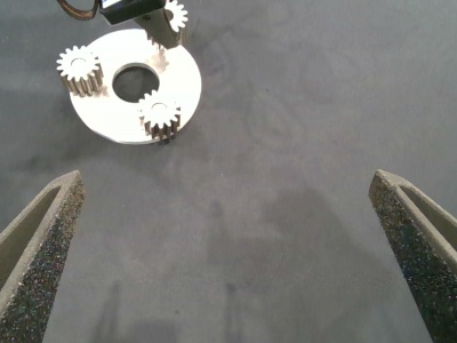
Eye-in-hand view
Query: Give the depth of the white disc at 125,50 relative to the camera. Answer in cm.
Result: About 39.6 cm from the camera.
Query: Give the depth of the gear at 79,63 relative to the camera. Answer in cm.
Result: About 36.3 cm from the camera.
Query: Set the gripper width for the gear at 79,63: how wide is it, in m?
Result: 0.042 m wide.
